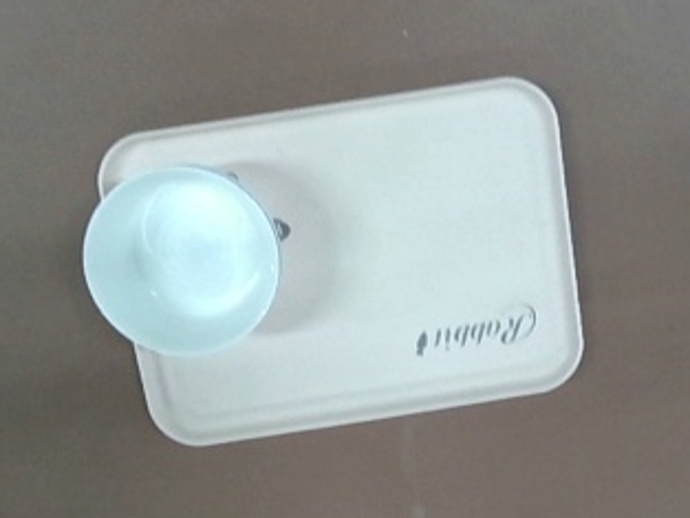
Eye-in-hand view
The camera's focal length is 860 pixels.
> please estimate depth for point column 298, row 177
around 58cm
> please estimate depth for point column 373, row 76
around 56cm
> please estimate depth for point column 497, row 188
around 57cm
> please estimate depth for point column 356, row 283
around 59cm
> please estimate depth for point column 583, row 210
around 58cm
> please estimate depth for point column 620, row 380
around 60cm
